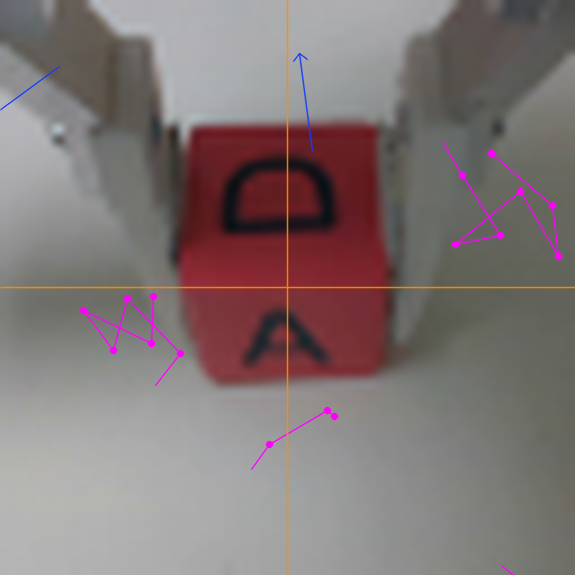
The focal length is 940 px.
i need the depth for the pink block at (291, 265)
172 millimetres

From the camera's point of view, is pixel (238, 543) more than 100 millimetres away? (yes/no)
yes

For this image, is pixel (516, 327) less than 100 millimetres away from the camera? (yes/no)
no

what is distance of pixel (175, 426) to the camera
182 millimetres

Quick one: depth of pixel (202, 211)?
177 millimetres

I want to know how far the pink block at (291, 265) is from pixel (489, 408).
46 millimetres

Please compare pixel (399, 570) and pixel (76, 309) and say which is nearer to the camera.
pixel (399, 570)

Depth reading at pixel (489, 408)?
178 millimetres

